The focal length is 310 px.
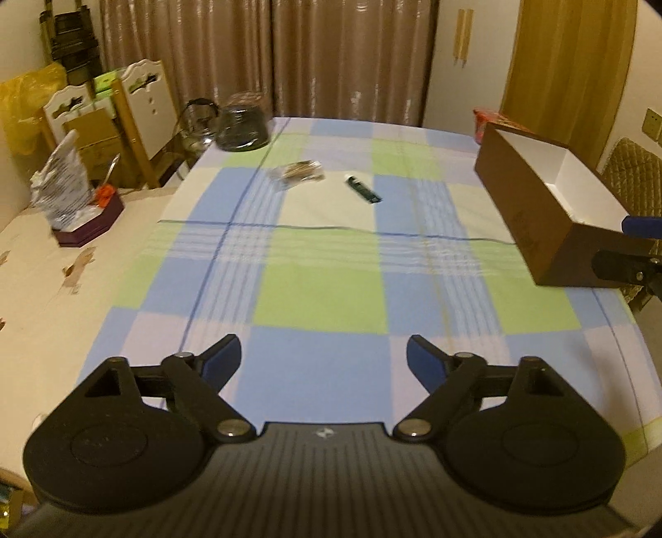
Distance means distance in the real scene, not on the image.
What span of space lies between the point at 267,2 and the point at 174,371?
159.9 cm

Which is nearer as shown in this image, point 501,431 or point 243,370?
point 501,431

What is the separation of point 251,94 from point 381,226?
45.5 cm

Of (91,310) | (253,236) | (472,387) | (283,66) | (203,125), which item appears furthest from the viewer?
(283,66)

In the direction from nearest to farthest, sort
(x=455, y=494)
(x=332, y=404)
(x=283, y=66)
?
1. (x=455, y=494)
2. (x=332, y=404)
3. (x=283, y=66)

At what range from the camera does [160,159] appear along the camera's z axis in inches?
44.29

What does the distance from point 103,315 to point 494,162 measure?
0.91 m

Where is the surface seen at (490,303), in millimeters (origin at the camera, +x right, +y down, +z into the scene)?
(203, 48, 340)

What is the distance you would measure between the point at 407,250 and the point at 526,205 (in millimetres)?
206

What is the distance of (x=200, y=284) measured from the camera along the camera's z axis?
0.35 meters

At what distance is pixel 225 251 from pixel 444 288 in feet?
0.93

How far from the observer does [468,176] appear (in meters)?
0.56

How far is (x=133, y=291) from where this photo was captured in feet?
1.10

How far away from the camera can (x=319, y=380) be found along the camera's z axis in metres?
0.27

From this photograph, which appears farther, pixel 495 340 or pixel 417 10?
pixel 417 10

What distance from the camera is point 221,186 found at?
0.50m

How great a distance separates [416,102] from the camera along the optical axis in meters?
1.39

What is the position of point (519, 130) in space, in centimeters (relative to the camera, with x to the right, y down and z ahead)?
(40.4, -27.8, 50.4)

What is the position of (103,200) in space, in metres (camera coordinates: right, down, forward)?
(-0.749, -0.215, 0.830)

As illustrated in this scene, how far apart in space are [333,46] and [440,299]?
4.777 feet

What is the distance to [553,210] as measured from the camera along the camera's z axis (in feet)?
1.05

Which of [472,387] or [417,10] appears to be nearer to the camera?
[472,387]

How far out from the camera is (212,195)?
481 mm
